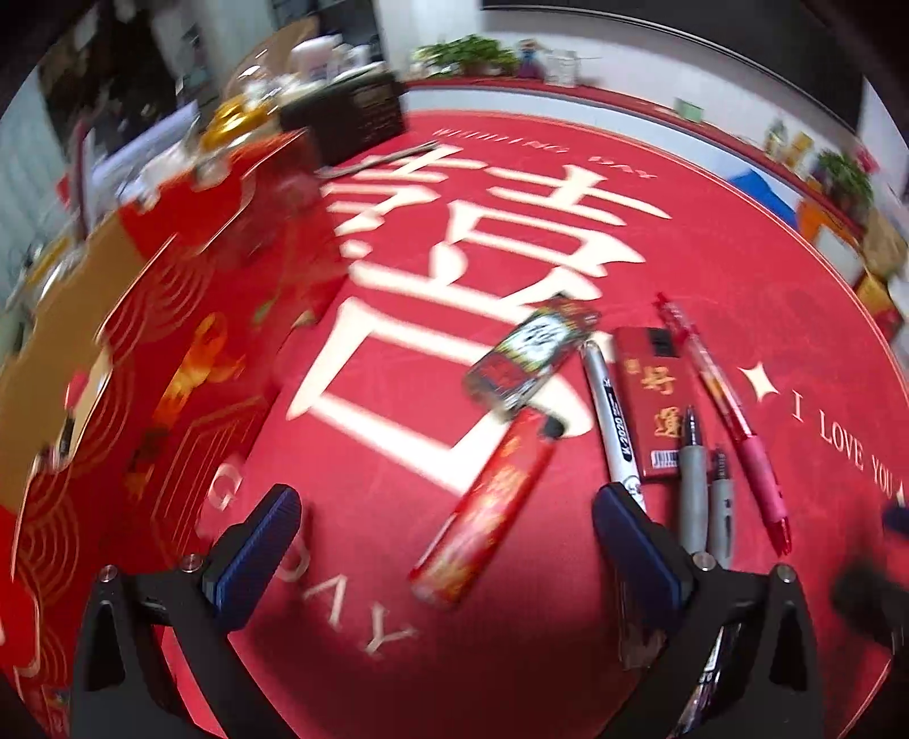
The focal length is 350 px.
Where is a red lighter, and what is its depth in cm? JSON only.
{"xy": [478, 524], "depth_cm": 10.4}
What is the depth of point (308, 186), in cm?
13.3
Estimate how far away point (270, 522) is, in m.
0.086
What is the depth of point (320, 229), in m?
0.152
